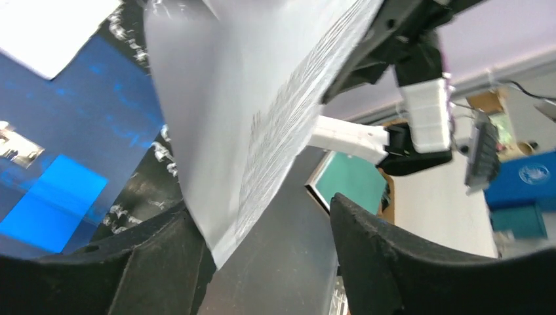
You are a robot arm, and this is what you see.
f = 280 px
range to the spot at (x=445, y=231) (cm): 214
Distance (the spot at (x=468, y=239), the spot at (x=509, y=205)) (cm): 44
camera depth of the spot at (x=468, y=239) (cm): 202
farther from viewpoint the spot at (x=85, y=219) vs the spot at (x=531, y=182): spot at (x=531, y=182)
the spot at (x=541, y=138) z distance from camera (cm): 228
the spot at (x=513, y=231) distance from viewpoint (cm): 205
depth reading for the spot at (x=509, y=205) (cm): 209
